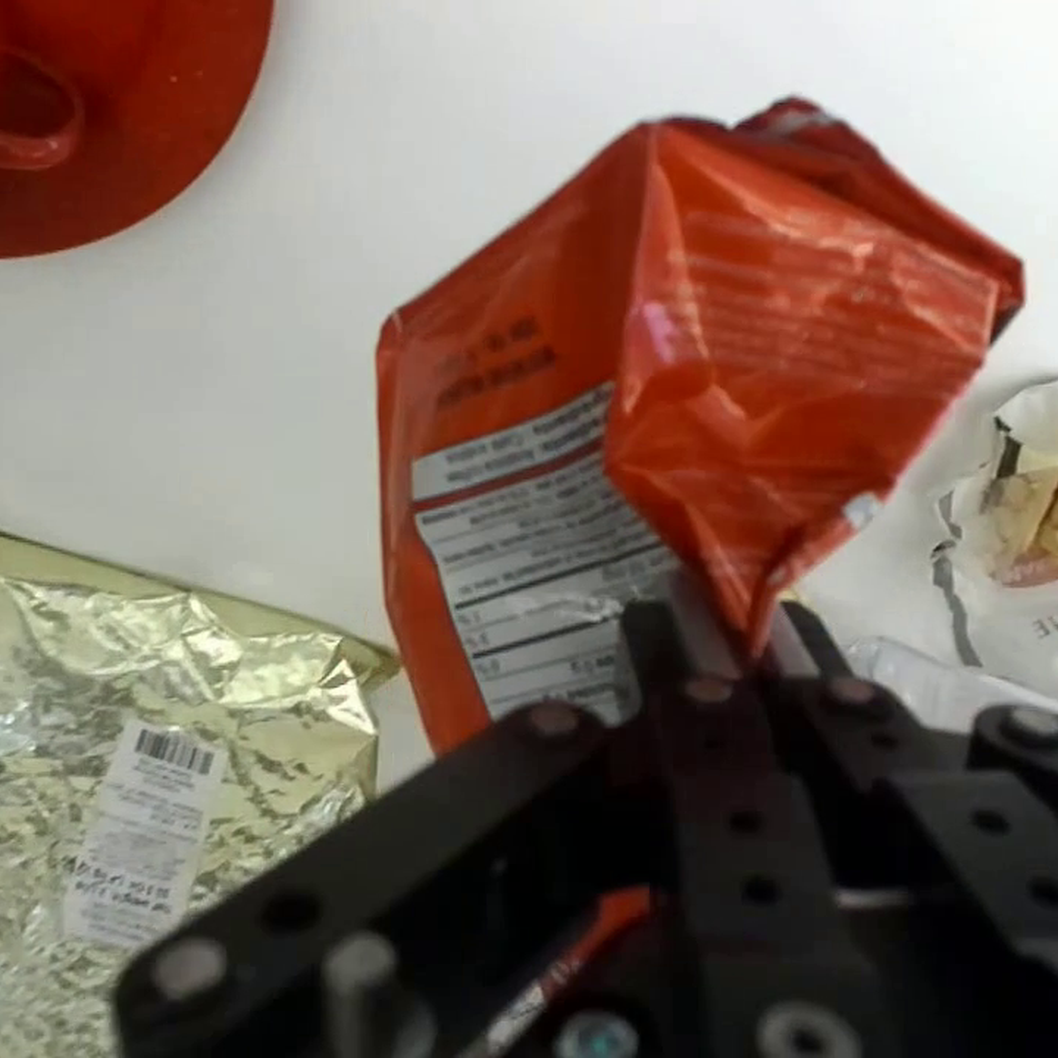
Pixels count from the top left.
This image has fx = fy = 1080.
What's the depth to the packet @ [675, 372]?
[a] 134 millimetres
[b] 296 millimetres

a

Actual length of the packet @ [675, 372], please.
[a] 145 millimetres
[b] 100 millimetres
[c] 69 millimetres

b

